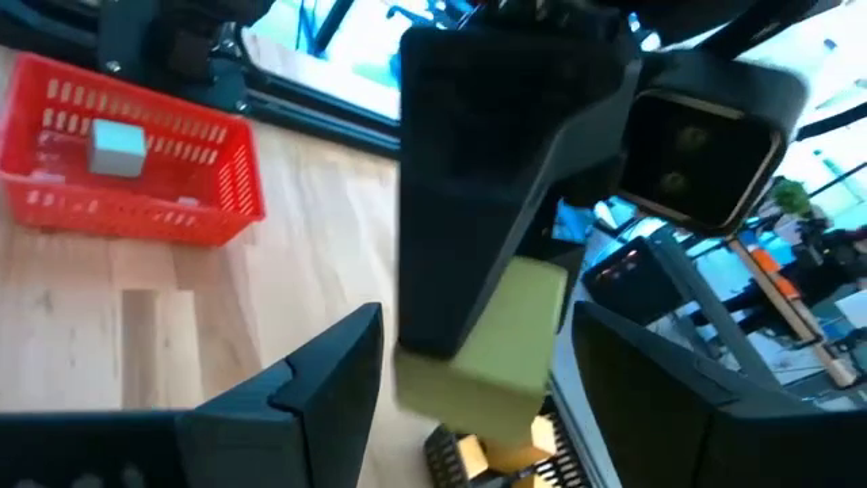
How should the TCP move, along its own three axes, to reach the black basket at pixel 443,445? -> 1.0 cm left, 21.6 cm down and 17.6 cm forward in the hand's frame.
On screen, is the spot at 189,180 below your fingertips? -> No.
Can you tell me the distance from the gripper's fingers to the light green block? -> About 1.7 cm.
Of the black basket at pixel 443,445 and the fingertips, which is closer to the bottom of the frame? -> The black basket at pixel 443,445 is nearer the bottom of the frame than the fingertips.
